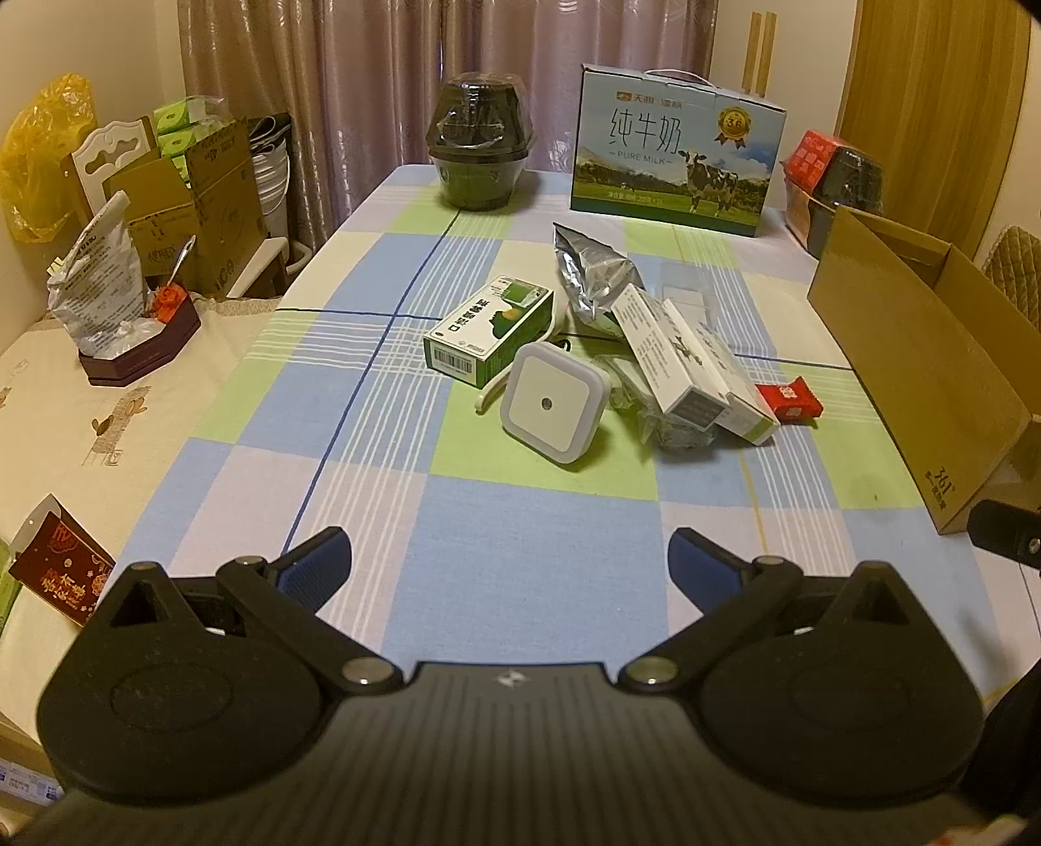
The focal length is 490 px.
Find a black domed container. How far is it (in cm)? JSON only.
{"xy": [480, 150], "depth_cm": 51.7}
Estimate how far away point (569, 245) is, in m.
0.457
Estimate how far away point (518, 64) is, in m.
1.237
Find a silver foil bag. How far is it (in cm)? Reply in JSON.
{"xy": [589, 277], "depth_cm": 41.8}
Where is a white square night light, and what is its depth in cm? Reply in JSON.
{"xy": [554, 404], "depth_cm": 30.1}
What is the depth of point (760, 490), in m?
0.303
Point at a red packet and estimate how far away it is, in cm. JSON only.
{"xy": [789, 401], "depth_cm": 34.0}
